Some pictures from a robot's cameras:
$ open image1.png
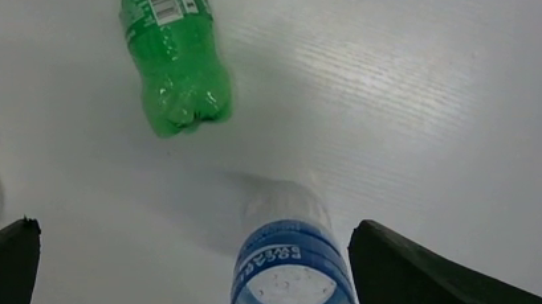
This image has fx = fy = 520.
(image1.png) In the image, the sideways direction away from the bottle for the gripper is right.
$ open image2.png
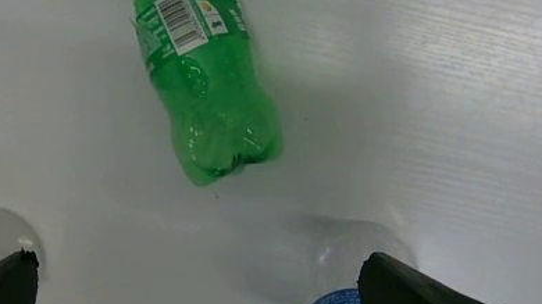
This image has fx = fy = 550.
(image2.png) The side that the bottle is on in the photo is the left.
